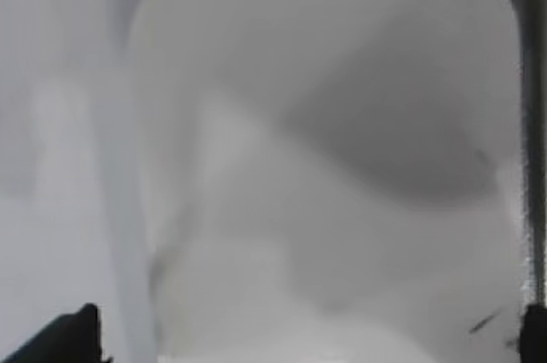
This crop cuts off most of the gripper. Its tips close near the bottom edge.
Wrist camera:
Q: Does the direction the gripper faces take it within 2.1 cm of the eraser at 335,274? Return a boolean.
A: true
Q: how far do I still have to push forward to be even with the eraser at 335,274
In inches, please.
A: 0.6 in
